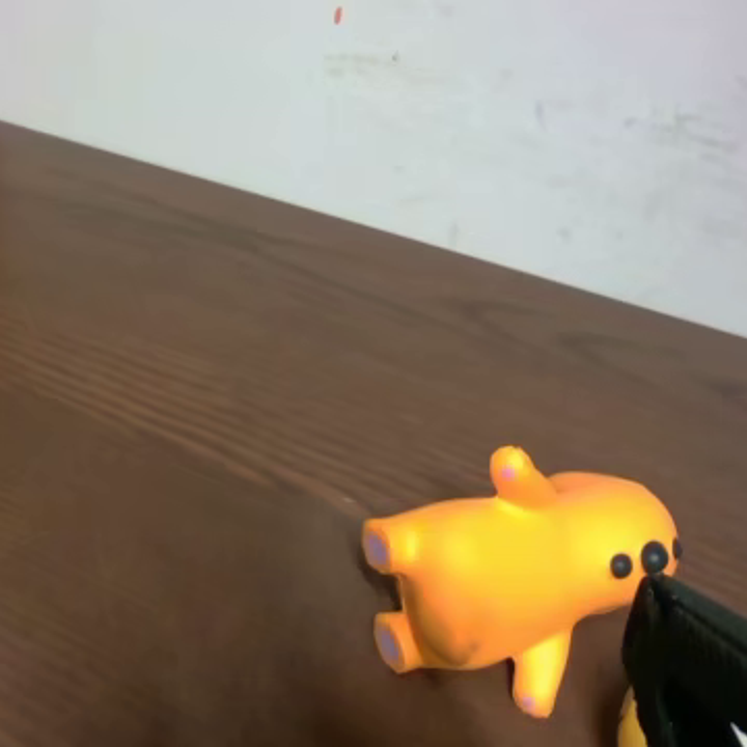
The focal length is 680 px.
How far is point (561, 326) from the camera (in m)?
0.528
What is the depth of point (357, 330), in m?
0.478
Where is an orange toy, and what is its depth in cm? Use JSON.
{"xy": [519, 561], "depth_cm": 24.5}
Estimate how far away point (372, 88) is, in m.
0.563
